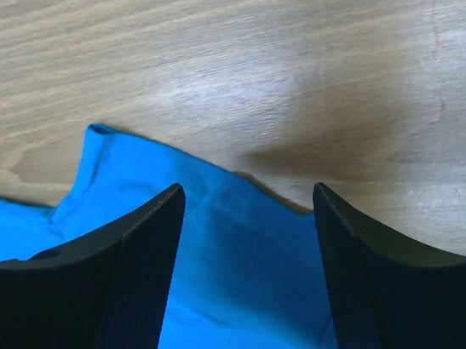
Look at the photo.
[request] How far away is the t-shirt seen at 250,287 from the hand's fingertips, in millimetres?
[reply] 69 millimetres
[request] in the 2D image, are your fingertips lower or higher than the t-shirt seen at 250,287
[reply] higher
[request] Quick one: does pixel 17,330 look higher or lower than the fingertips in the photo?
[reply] lower
